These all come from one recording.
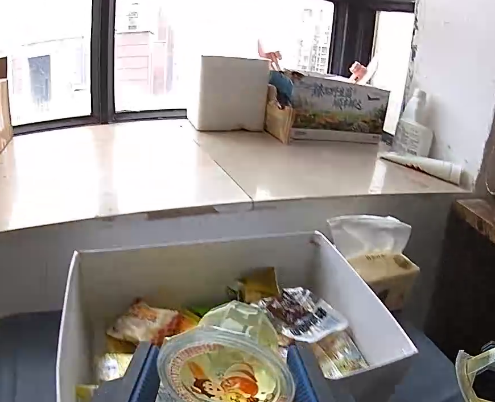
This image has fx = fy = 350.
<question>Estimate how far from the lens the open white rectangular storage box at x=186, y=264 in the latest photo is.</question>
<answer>About 383 millimetres from the camera.</answer>
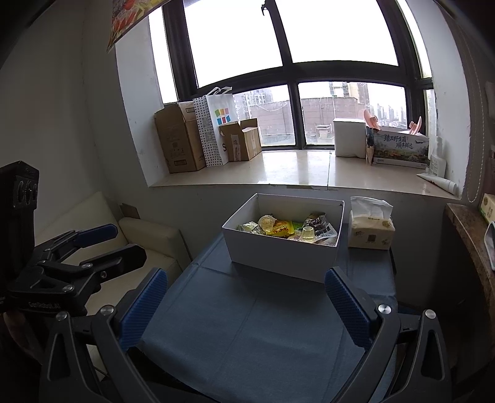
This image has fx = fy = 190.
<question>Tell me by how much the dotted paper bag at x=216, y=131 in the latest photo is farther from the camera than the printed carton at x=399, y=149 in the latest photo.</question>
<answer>About 340 millimetres further away.</answer>
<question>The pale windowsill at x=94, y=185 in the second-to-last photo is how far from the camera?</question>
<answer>Its depth is about 477 millimetres.</answer>
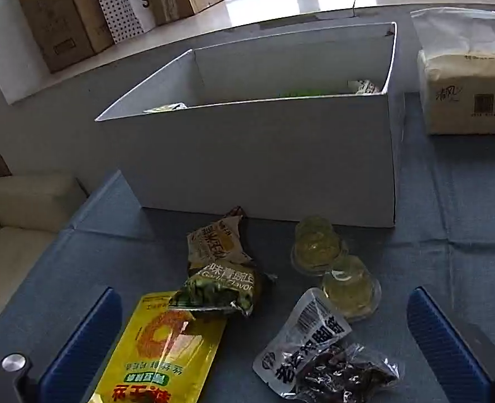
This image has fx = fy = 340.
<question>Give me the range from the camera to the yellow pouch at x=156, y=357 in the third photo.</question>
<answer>213 millimetres.</answer>
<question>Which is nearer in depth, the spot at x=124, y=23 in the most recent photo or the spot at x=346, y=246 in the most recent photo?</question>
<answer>The nearer one is the spot at x=346, y=246 in the most recent photo.</answer>
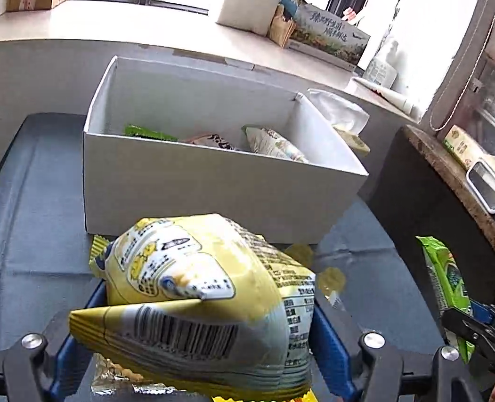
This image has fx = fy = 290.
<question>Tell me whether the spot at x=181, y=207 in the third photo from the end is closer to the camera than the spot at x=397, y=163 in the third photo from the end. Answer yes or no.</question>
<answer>No</answer>
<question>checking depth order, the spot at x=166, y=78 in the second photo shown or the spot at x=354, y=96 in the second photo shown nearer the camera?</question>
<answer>The spot at x=354, y=96 in the second photo shown sits closer.</answer>
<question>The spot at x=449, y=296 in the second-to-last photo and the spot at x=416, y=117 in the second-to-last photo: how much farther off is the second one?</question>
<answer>Depth difference is 180 millimetres.</answer>
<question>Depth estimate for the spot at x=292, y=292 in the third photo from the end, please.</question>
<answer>I'd say 412 millimetres.</answer>
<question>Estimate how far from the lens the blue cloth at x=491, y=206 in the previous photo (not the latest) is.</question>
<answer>That's 245 millimetres.</answer>
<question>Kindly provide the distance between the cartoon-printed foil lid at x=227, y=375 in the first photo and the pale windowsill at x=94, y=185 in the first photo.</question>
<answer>~433 millimetres</answer>
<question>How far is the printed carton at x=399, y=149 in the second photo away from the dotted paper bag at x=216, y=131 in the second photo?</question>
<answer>Around 919 millimetres, point to point.</answer>
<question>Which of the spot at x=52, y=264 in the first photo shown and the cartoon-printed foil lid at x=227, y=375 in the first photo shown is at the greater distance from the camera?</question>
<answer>That's the spot at x=52, y=264 in the first photo shown.</answer>
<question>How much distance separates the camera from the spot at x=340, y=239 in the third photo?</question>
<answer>276 millimetres.</answer>
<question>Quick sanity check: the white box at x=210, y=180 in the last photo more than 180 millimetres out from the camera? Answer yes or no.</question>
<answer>Yes</answer>
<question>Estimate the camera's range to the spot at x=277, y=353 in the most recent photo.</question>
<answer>It's about 69 millimetres away.</answer>
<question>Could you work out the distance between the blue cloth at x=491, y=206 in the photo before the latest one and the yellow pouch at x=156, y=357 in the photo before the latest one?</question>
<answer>Roughly 295 millimetres.</answer>
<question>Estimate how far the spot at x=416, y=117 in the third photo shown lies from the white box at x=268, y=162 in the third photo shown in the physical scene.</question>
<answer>~235 millimetres</answer>
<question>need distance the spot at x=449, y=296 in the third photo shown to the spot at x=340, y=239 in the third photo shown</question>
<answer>Roughly 103 millimetres in a straight line.</answer>
